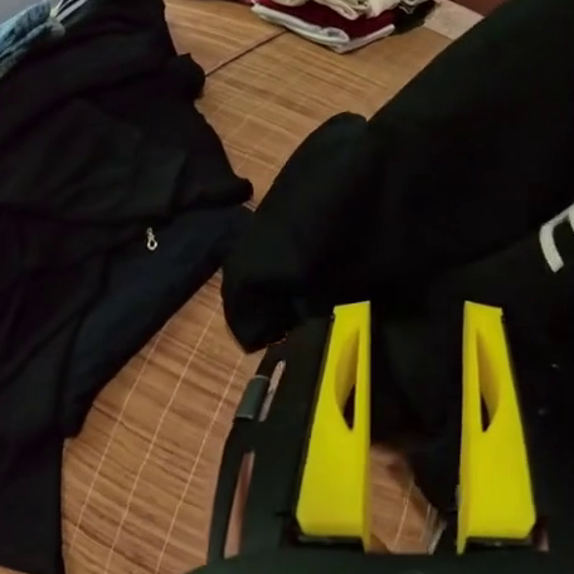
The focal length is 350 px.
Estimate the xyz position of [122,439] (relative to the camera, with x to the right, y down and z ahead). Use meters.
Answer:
(-0.250, 0.207, 0.477)

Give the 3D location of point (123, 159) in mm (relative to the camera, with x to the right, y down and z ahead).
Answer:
(-297, -218, 598)

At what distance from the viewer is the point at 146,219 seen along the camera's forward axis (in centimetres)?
58.7

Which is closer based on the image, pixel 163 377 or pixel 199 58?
pixel 163 377

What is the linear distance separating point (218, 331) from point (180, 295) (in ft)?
0.275

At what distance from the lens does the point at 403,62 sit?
1.055 m

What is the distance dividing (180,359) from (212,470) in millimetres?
167

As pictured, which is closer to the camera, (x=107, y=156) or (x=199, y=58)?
(x=107, y=156)

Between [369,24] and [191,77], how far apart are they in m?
0.646

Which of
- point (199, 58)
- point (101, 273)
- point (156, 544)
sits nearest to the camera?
point (156, 544)

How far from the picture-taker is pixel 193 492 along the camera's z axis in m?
0.447

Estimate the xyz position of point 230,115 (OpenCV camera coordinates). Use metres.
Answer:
(-0.153, -0.399, 0.813)

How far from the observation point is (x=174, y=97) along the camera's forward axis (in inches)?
28.41

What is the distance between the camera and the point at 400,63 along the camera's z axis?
3.426 feet

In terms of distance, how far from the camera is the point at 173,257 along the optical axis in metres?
0.579

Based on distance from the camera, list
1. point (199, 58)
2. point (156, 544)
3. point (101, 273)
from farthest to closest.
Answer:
point (199, 58)
point (101, 273)
point (156, 544)

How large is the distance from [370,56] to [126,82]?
801 mm

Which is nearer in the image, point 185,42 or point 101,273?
point 101,273

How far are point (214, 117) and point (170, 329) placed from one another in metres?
0.510

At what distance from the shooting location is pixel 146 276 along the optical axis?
1.844 ft

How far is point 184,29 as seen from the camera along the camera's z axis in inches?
39.87

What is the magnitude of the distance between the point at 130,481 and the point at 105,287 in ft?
0.931

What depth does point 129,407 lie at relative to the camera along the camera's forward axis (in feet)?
1.643
